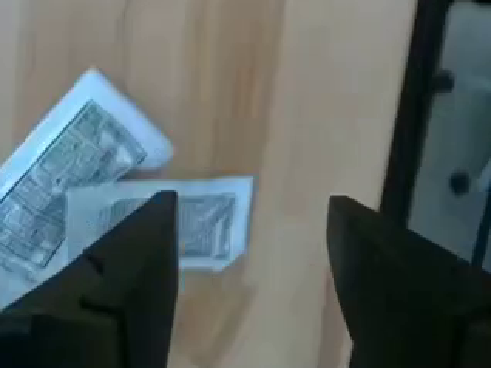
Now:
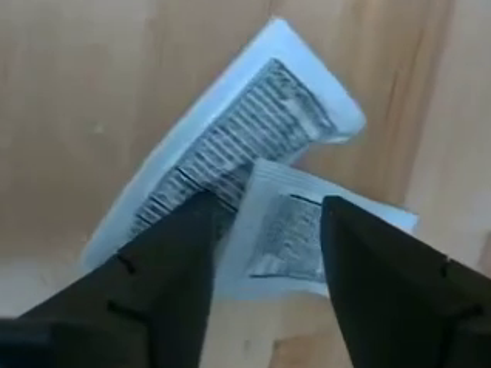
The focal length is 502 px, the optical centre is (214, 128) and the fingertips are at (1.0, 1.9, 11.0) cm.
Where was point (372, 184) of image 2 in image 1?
[227, 170]
